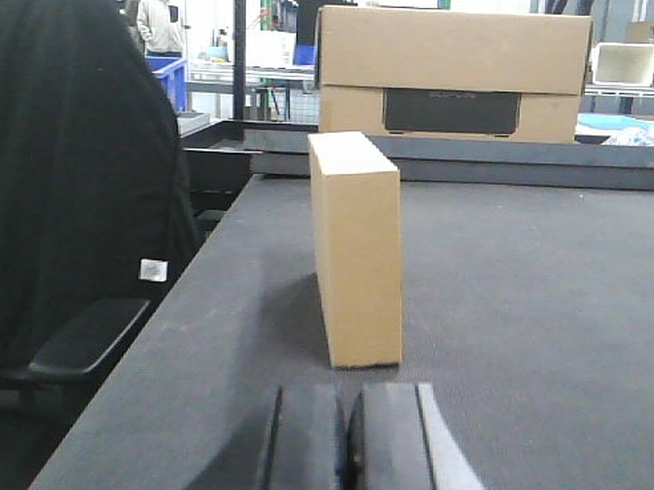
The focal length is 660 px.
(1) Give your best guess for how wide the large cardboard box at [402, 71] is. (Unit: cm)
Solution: 20.0 cm.
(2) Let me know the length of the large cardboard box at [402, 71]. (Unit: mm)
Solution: 438 mm.
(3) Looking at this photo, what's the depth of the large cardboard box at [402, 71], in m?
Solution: 1.082 m.
